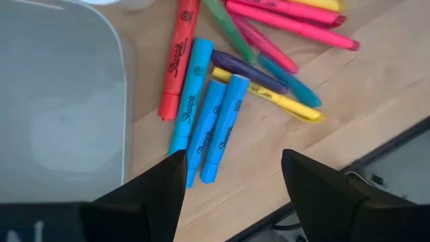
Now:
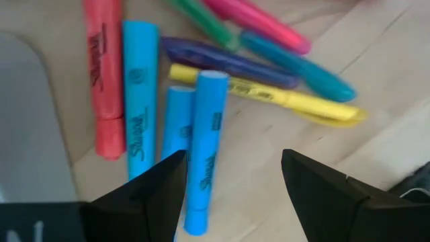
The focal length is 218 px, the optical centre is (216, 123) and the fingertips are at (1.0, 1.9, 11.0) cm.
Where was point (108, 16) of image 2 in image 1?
[188, 34]
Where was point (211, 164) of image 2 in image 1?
[228, 132]
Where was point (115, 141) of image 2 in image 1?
[172, 109]
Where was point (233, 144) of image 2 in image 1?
[241, 124]
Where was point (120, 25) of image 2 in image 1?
[193, 39]
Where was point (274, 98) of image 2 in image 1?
[272, 98]
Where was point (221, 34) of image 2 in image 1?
[247, 54]
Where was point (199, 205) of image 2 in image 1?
[214, 160]
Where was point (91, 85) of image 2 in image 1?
[169, 71]
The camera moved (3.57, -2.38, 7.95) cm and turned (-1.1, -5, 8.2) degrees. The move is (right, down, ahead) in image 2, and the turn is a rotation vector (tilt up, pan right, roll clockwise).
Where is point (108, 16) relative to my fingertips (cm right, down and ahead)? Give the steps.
Match in image 1: (188, 34)
Lens distortion: small
Without the rotation = (188, 34) rotated by (1.1, 5, -8.2) degrees = (194, 34)
Parallax in x = 194 − 108 = 86 px
Pixels from centre = 194 − 216 = -22 px
Depth = (focal length × move right − pixels from centre × move ahead) ÷ parallax = (218 × 3.57 − (-22) × 7.95) ÷ 86 = (778.26 − (-174.9)) ÷ 86 = 953.16 ÷ 86 = 11.1 cm
Right of the camera = (x − centre x) × depth ÷ focal length = (108 − 216) × 11.1 ÷ 218 = -5.5 cm
Down from the camera = (y − centre y) × depth ÷ focal length = (16 − 123) × 11.1 ÷ 218 = -5.4 cm
Offset = (right, down, depth) − fingertips = (-5.5, -5.4, 11.1) − (1.0, 1.9, 11.0) = (-6.5, -7.3, 0.1) cm
Would closing now pinch that exact spot? no
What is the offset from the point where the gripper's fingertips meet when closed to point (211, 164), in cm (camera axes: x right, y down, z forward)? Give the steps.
Match in image 1: (228, 132)
Lens distortion: small
Without the rotation = (228, 132) rotated by (1.1, 5, -8.2) degrees = (248, 125)
Parallax in y = 125 − 164 = -39 px
Pixels from centre = 125 − 123 = 2 px
Depth = (focal length × move down − pixels from centre × move ahead) ÷ parallax = (218 × (-2.38) − 2 × 7.95) ÷ (-39) = (-518.84 − 15.9) ÷ (-39) = -534.74 ÷ (-39) = 13.7 cm
Right of the camera = (x − centre x) × depth ÷ focal length = (211 − 216) × 13.7 ÷ 218 = -0.3 cm
Down from the camera = (y − centre y) × depth ÷ focal length = (164 − 123) × 13.7 ÷ 218 = 2.6 cm
Offset = (right, down, depth) − fingertips = (-0.3, 2.6, 13.7) − (1.0, 1.9, 11.0) = (-1.3, 0.7, 2.7) cm
Would closing now pinch that exact spot? no
